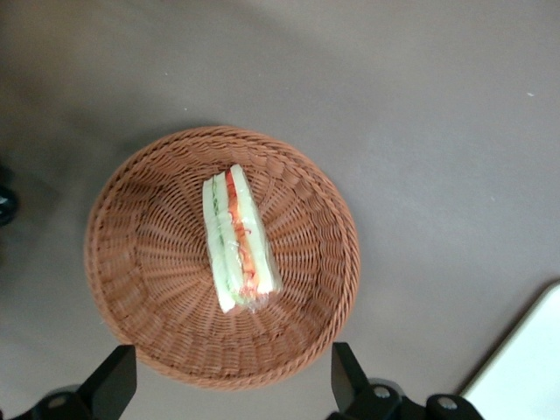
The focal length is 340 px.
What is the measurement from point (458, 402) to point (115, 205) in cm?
34.8

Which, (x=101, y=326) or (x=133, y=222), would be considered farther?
(x=101, y=326)

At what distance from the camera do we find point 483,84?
372 mm

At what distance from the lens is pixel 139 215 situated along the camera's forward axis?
0.388 meters

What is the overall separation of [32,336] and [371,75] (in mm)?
528

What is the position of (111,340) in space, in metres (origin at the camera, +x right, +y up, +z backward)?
(-0.222, -0.164, -0.437)

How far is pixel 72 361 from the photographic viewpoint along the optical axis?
0.444m

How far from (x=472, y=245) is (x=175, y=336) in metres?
0.374

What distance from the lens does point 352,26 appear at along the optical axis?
362mm

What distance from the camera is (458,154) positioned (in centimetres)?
38.7

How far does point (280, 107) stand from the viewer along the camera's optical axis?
0.379m

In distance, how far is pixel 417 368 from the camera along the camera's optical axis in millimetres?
442

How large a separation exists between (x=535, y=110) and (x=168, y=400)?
0.575 m

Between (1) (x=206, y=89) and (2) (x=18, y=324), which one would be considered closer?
(1) (x=206, y=89)

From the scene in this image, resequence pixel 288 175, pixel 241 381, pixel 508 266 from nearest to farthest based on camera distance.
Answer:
pixel 288 175, pixel 241 381, pixel 508 266

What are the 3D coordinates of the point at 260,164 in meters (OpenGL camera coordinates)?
(-0.024, 0.054, -0.364)

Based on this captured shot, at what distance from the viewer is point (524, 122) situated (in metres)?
0.380

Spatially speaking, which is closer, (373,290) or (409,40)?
(409,40)

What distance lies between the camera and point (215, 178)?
36.2 cm

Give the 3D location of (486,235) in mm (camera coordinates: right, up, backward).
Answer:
(246, -26, -406)

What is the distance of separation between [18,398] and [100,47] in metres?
0.464

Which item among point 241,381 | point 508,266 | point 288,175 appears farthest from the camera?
point 508,266

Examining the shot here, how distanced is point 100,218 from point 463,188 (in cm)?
40.3
